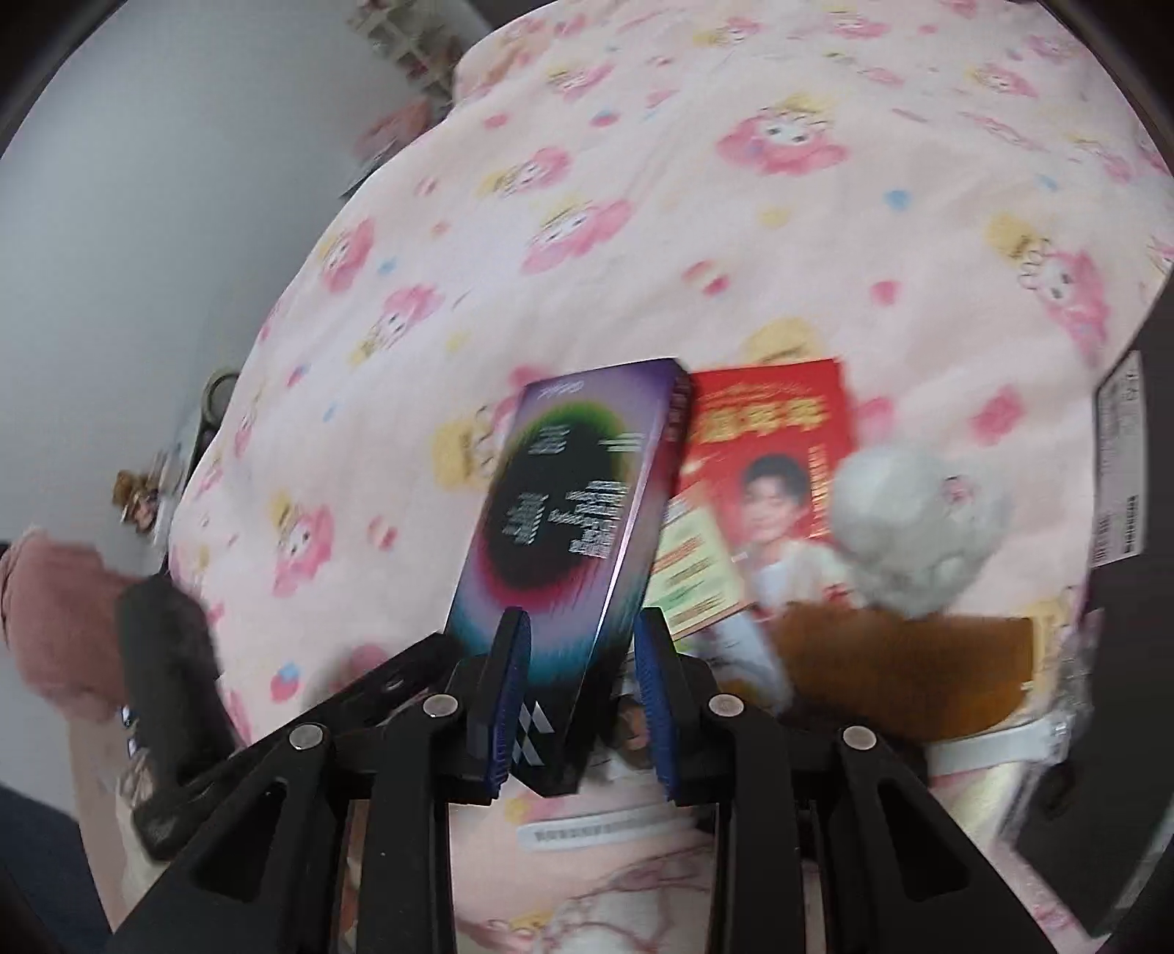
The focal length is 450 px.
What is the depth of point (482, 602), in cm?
18.4
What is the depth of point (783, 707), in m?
0.136
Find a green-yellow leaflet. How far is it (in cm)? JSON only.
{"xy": [694, 566], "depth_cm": 16.2}
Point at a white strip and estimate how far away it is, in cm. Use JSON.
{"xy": [602, 830], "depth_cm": 15.8}
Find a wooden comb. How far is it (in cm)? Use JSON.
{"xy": [903, 676], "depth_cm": 12.1}
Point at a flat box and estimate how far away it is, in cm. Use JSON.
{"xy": [573, 507], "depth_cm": 17.7}
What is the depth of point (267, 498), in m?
0.341
